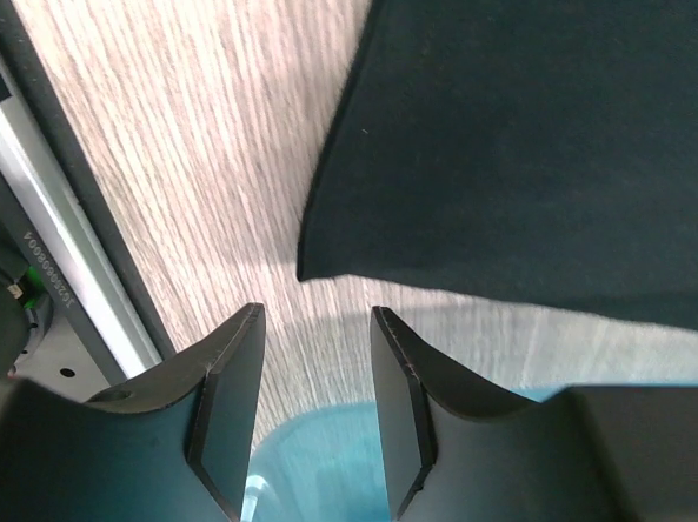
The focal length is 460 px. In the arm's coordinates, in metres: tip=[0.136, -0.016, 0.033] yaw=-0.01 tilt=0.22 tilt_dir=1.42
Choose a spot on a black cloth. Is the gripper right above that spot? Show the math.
Black cloth: pixel (511, 152)
Where the gripper would land: (313, 272)
Gap right in the image ≈ 0.060 m
Gap up in the image ≈ 0.048 m
Image right, in the arm's axes = (cos(yaw), sin(yaw)) = (cos(-0.01), sin(-0.01)) = (1.000, -0.010)
Image up, in the arm's axes = (-sin(yaw), cos(yaw)) = (0.010, 1.000)
Move = gap right × image right + gap up × image up = 0.060 × (1.000, -0.010) + 0.048 × (0.010, 1.000) = (0.060, 0.047) m
Goal = tip + move = (0.136, -0.016) + (0.060, 0.047) = (0.196, 0.031) m
Length of the move = √(0.060² + 0.047²) = 0.076 m
Lined up (within 0.02 m)? 0.076 ≥ 0.02, so no
